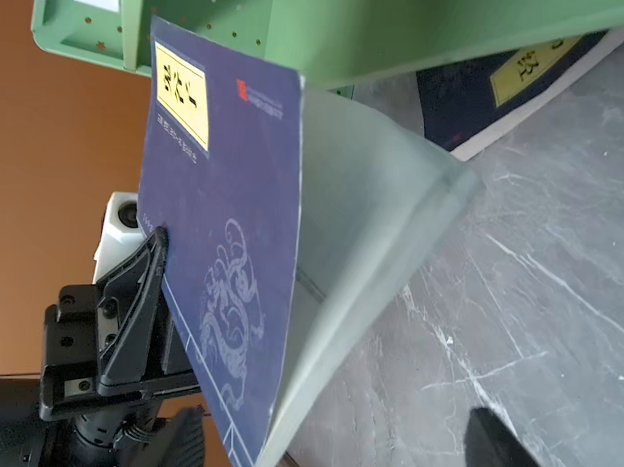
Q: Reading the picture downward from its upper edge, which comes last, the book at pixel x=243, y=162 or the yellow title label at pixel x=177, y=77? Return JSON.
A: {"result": "the book"}
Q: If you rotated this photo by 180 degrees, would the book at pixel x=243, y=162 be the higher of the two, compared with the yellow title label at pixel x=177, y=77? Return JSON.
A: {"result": "yes"}
